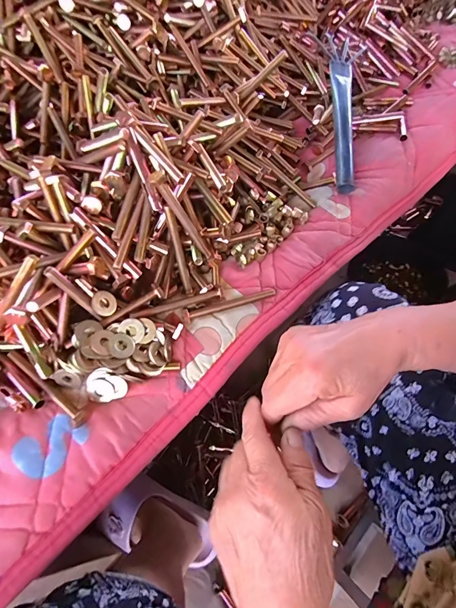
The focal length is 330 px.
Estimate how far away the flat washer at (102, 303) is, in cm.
32.7
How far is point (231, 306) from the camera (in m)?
0.361
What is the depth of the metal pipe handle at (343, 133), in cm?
47.7
